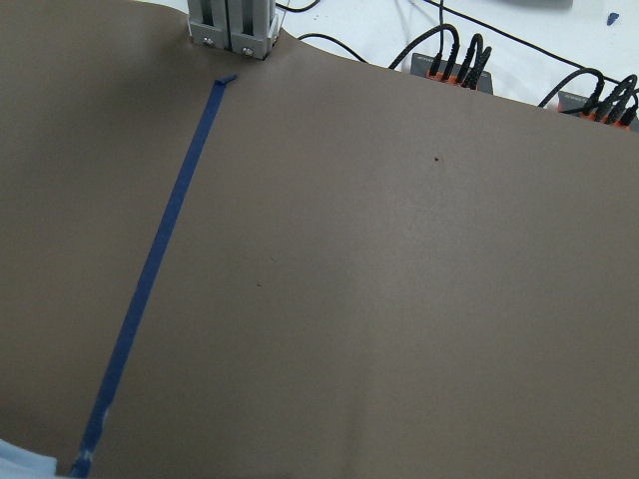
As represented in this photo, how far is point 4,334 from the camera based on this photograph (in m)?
0.292

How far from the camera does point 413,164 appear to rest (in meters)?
0.374

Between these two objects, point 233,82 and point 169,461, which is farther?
point 233,82

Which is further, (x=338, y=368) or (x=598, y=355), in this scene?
(x=598, y=355)

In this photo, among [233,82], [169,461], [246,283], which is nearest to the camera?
[169,461]

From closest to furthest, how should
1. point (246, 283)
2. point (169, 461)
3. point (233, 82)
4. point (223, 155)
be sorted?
point (169, 461) < point (246, 283) < point (223, 155) < point (233, 82)

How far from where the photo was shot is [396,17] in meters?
0.572

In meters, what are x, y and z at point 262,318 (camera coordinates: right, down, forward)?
(-0.040, 0.055, 0.315)

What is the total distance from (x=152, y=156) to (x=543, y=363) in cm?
32.4

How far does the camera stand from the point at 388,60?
544 mm

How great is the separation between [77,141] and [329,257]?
20.8cm

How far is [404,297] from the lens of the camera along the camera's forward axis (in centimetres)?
33.3

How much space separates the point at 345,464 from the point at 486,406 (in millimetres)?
103

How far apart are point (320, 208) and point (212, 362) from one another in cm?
13.5

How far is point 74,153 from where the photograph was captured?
34.2 cm

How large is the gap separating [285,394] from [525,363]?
0.170 m

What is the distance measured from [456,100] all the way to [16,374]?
15.21 inches

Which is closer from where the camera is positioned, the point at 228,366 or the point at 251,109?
the point at 228,366

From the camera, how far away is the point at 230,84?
1.245ft

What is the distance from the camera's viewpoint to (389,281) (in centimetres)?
33.6

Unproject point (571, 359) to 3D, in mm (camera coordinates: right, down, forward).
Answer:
(180, 87, 330)

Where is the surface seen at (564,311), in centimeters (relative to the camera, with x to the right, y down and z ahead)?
(18.1, 5.5, 34.3)

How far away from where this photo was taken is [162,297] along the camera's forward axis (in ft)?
1.024
